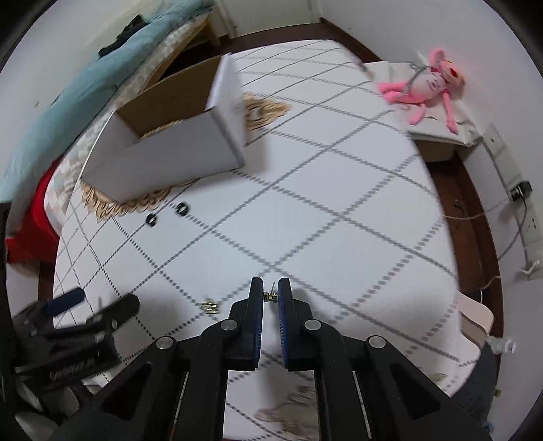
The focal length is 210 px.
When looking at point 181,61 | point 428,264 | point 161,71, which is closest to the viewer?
point 428,264

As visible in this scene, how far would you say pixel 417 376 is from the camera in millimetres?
41

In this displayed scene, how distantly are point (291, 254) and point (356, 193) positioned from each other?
69 millimetres

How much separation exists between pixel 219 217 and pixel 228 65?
0.502ft

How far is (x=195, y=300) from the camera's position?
15.1cm

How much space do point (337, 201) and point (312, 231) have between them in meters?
0.031

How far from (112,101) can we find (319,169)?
2.192 feet

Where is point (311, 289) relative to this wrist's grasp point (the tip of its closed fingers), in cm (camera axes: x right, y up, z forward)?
(2.7, -0.4, 0.6)

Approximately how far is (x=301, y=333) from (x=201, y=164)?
0.158m

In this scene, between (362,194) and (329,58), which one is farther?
(329,58)

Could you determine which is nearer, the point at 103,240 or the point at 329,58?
the point at 103,240

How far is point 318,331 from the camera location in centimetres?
7.0

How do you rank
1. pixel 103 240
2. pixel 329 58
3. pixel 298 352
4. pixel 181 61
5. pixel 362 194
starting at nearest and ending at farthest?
pixel 298 352
pixel 362 194
pixel 103 240
pixel 329 58
pixel 181 61

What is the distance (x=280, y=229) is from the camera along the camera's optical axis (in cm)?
15.5

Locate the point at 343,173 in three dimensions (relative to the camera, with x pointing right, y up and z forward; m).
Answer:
(0.060, 0.046, 0.159)

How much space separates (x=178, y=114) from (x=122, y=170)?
0.120 metres

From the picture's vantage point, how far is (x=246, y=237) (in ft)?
0.522

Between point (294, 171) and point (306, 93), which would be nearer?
point (294, 171)

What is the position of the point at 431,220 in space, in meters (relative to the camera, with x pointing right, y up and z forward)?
(0.127, 0.008, 0.128)

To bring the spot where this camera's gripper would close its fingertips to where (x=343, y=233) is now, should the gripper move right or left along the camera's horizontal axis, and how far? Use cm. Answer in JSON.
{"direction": "right", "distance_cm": 5.1}

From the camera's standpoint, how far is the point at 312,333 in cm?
7.0

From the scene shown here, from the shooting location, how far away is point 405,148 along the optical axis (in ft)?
0.502

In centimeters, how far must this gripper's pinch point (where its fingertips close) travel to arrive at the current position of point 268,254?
2.9

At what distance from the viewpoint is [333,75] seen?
0.689 ft

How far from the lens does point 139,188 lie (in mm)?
190

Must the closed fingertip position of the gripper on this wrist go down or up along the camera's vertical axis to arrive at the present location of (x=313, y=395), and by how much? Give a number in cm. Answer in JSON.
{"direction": "down", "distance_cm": 7.7}

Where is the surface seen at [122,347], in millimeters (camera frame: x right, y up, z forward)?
(-151, -120, 149)
